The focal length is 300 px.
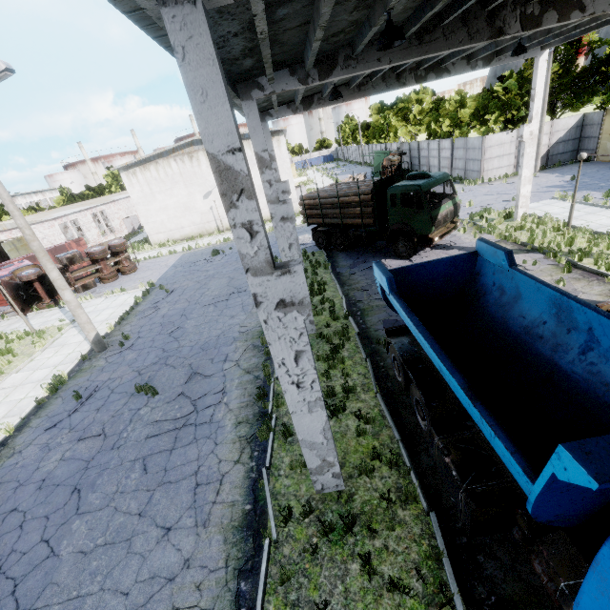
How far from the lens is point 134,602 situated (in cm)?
525

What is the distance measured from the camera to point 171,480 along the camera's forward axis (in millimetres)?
7215

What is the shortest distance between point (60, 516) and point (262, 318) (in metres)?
7.35

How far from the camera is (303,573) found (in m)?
5.12

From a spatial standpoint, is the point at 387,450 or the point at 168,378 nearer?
the point at 387,450

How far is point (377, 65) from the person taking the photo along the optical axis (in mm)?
7969

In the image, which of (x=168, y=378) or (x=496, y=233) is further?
(x=496, y=233)

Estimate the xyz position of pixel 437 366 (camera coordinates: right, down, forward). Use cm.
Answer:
(226, 105, 519)

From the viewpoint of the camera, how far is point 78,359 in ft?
44.1

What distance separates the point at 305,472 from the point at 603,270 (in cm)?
1265

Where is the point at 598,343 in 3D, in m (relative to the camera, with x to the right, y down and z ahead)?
(4.69, 0.62, 4.88)

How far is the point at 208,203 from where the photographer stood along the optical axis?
31438 millimetres

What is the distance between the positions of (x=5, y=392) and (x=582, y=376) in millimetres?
18528

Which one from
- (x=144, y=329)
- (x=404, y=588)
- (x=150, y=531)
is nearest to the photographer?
(x=404, y=588)

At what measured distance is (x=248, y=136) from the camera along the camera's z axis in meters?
29.0

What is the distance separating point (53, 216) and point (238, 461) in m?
39.2

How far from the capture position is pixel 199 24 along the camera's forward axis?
286cm

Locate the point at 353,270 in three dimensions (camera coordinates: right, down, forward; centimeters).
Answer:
(254, -184, 1609)

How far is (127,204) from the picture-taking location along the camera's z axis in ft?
157

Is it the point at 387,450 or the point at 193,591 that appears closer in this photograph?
the point at 193,591

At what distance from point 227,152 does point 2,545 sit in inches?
378

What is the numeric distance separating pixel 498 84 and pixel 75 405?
37.0m

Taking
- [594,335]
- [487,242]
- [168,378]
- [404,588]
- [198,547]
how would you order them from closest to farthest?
[404,588] → [594,335] → [198,547] → [487,242] → [168,378]
